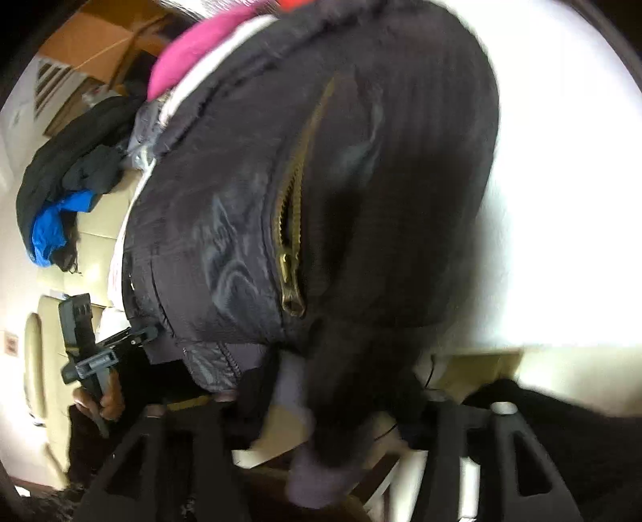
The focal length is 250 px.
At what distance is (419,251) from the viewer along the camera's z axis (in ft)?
0.234

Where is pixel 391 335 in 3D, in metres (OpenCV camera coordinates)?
(0.021, 0.016, 0.074)

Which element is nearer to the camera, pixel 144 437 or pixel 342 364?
pixel 144 437

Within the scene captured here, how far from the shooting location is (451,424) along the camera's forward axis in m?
0.056

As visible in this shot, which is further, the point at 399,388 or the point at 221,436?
the point at 399,388

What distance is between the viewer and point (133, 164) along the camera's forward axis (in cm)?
61.0

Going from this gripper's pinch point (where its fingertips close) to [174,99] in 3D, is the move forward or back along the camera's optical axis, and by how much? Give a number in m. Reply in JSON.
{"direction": "forward", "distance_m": 0.414}

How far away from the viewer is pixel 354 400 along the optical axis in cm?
7.8

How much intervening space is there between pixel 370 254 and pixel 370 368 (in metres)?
0.037

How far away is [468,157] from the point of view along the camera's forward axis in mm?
68

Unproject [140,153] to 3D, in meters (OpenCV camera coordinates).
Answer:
(-0.619, -0.433, 0.571)

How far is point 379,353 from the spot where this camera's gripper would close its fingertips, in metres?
0.058

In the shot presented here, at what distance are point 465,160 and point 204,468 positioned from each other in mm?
118

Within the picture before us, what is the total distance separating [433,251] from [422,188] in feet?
0.068

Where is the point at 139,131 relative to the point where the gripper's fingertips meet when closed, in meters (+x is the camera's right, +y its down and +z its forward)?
(-0.621, -0.537, 0.400)

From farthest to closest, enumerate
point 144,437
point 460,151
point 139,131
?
point 139,131
point 460,151
point 144,437

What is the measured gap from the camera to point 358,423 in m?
0.079

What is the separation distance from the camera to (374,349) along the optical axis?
2.97 inches

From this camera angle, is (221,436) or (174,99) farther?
(174,99)

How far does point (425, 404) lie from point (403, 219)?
0.196 ft

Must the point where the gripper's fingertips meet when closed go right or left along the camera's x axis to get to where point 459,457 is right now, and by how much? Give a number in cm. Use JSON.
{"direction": "right", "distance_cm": 3.3}

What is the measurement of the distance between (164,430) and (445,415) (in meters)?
0.081

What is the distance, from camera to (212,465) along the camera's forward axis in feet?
0.135

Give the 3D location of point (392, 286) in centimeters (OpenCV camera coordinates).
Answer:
(2.1, 0.1, 7.4)

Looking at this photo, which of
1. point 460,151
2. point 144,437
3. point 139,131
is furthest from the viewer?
point 139,131

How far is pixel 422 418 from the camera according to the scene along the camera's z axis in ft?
0.213

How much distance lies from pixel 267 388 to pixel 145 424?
0.148 ft
